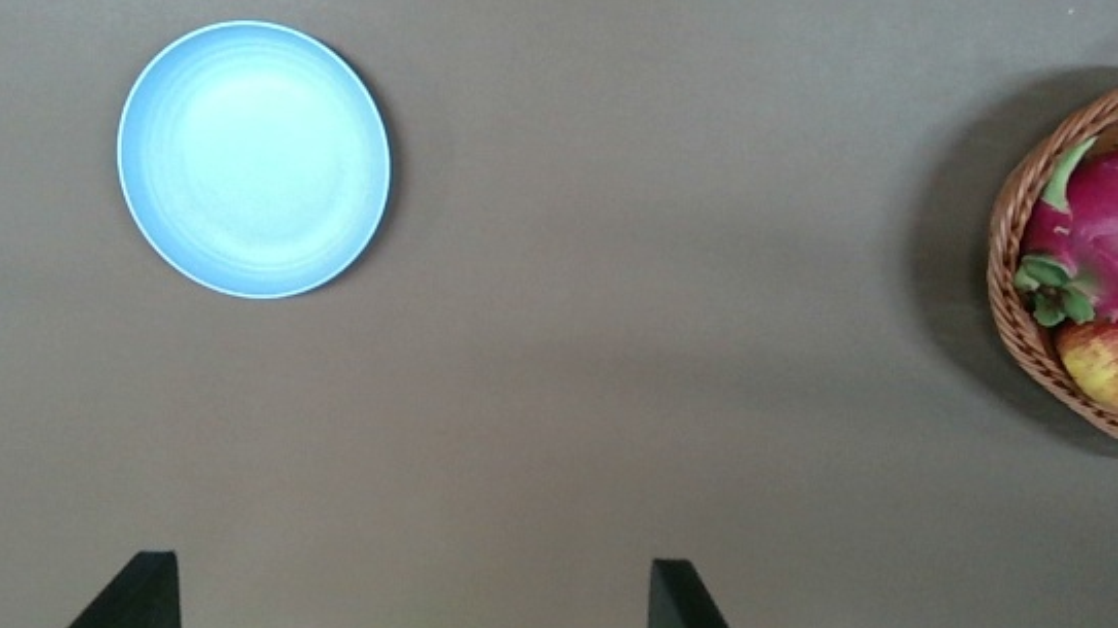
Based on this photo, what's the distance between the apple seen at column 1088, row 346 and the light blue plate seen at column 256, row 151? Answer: My estimate is 600mm.
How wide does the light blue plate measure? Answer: Just about 199mm.
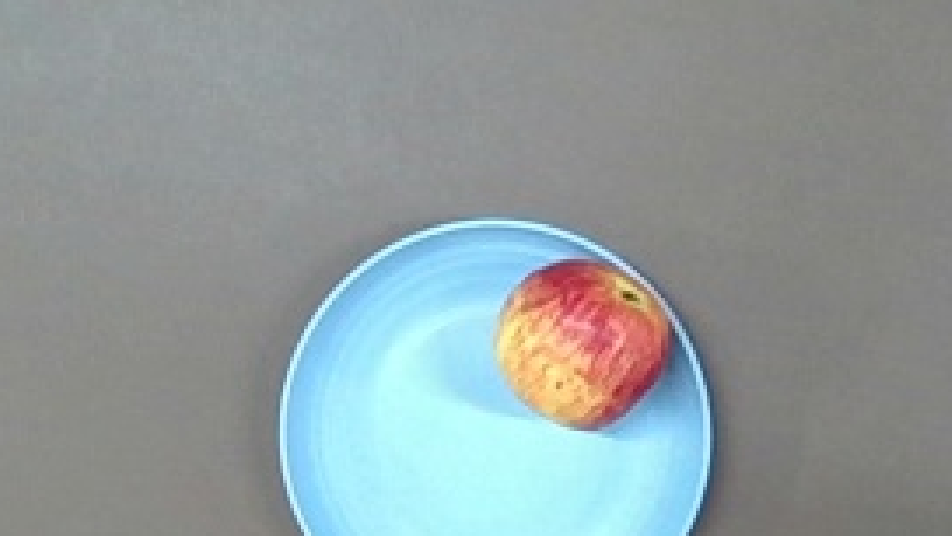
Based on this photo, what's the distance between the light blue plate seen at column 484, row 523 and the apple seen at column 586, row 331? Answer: My estimate is 127mm.
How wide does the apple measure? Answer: Just about 71mm.
